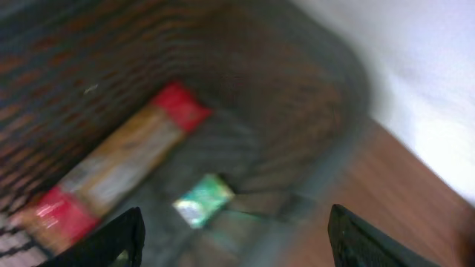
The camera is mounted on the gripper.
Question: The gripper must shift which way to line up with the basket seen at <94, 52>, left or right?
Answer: I'm going with left.

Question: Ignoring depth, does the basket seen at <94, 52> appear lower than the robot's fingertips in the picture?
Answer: Nope.

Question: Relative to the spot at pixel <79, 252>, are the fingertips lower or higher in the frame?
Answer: In the frame, the fingertips appear higher than the spot at pixel <79, 252>.

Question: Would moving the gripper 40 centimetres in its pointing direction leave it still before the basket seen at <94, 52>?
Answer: Nope

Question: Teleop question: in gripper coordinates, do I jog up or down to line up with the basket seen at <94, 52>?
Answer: It's up in the gripper's frame.

